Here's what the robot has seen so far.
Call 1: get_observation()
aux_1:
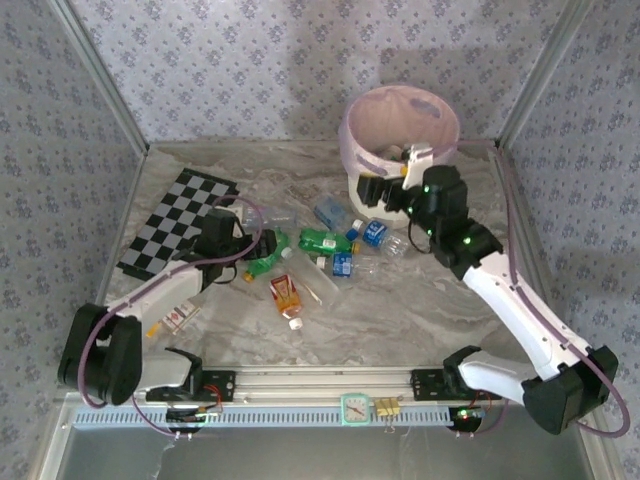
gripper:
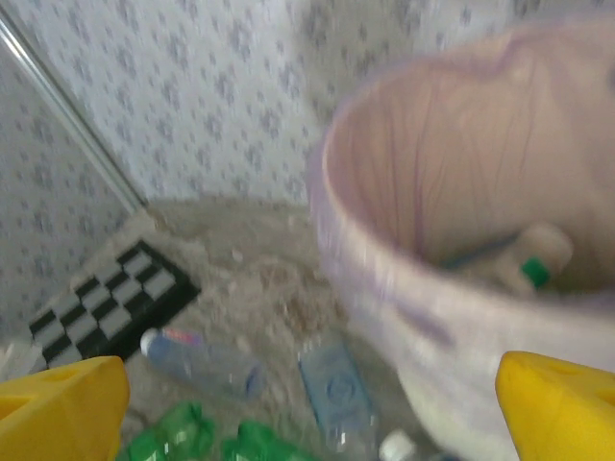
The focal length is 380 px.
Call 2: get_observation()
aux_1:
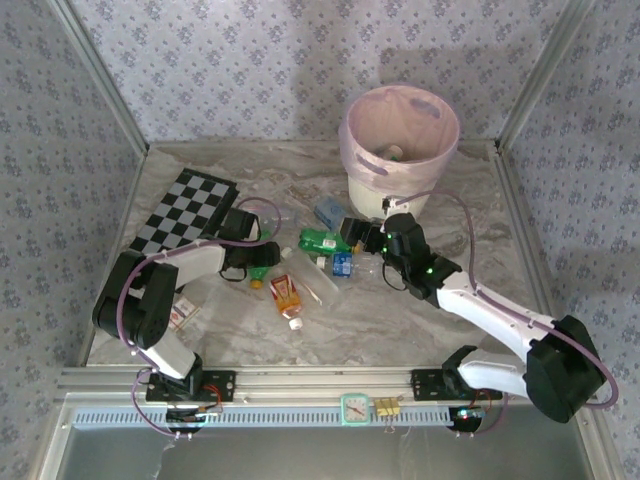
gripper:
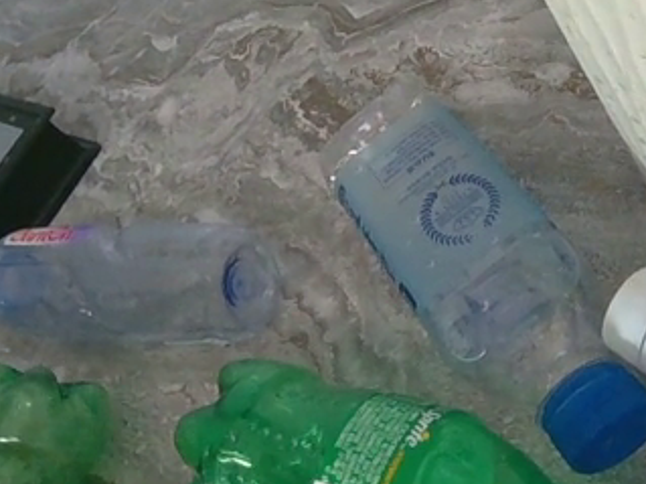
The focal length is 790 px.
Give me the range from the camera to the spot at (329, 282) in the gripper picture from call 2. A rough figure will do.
14 in.
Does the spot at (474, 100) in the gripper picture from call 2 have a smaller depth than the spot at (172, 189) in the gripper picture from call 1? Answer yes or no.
Yes.
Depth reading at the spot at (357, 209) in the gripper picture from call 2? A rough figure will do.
12 in.
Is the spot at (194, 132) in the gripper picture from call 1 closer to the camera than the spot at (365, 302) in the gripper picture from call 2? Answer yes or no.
No.
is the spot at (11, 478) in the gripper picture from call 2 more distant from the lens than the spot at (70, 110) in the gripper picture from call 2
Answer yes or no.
No.
